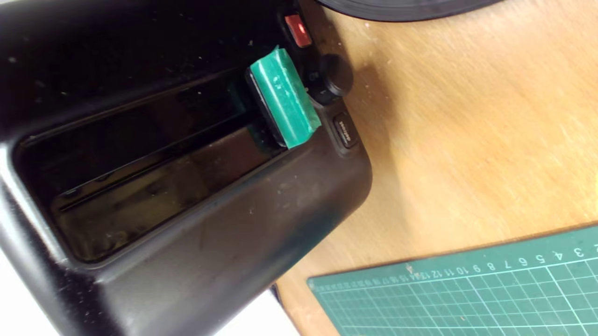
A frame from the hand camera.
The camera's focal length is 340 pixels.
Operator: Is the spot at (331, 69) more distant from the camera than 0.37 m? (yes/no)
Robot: No.
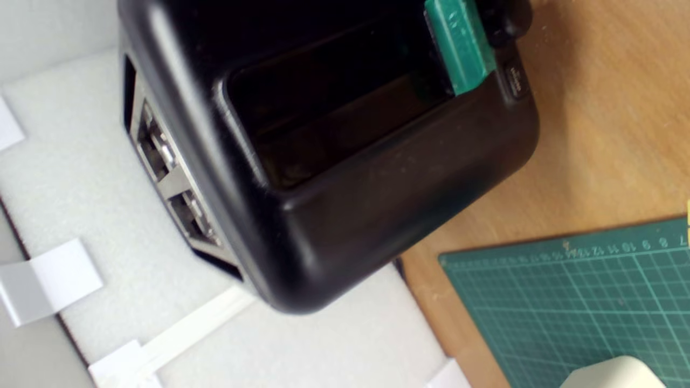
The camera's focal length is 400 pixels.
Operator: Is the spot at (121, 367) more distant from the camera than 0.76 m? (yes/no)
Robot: No.
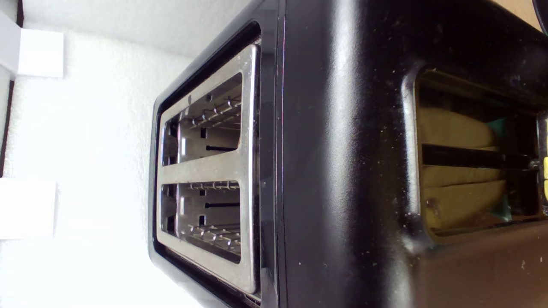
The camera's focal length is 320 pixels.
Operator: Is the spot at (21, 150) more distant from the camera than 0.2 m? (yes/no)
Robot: Yes.
